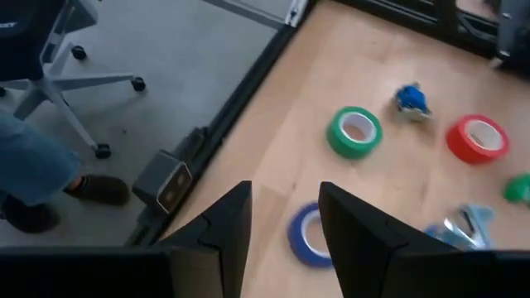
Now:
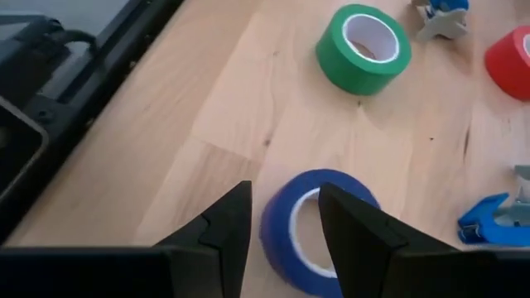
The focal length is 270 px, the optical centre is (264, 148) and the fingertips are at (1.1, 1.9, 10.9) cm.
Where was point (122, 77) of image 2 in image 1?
[217, 147]
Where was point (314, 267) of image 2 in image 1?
[314, 251]
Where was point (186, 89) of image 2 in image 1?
[250, 154]
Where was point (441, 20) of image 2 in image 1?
[408, 113]
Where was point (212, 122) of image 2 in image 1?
[264, 174]
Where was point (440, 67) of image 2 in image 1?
[410, 141]
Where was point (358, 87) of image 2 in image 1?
[350, 155]
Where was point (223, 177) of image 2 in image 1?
[269, 205]
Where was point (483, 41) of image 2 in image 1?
[446, 123]
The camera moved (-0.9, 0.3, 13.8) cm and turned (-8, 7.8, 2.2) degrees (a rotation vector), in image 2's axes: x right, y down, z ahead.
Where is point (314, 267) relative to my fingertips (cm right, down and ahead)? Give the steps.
Same point in image 1: (314, 251)
Lens distortion: small
Corrected for the turn = (314, 251) rotated by (8, -7.8, -2.2) degrees = (278, 207)
Disparity in y = 207 − 267 = -60 px
Pixels from centre = 207 − 148 = 59 px
Depth = (focal length × move down − pixels from centre × move ahead) / disparity = (270 × 0.3 − 59 × 13.8) / (-60) = (81 − 814.2) / (-60) = -733.2 / (-60) = 12.2 cm
Right of the camera = (x − centre x) × depth / focal length = (314 − 264) × 12.2 / 270 = 2.3 cm
Down from the camera = (y − centre y) × depth / focal length = (267 − 148) × 12.2 / 270 = 5.4 cm
From the fingertips = (right, down, depth) − fingertips = (2.3, 5.4, 12.2) − (1.1, 1.9, 10.9) = (1.2, 3.5, 1.3) cm
Between the fingers? no
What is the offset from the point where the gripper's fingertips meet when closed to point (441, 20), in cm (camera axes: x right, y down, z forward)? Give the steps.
Same point in image 1: (408, 113)
Lens distortion: small
Corrected for the turn = (408, 113) rotated by (8, -7.8, -2.2) degrees = (365, 72)
Disparity in x = 365 − 441 = -76 px
Pixels from centre = 365 − 264 = 101 px
Depth = (focal length × move right − pixels from centre × move ahead) / disparity = (270 × (-0.9) − 101 × 13.8) / (-76) = (-243 − 1393.8) / (-76) = -1636.8 / (-76) = 21.5 cm
Right of the camera ≈ 14.4 cm
Down from the camera ≈ -10.3 cm
From the fingertips = (right, down, depth) − fingertips = (14.4, -10.3, 21.5) − (1.1, 1.9, 10.9) = (13.3, -12.2, 10.6) cm
Between the fingers? no
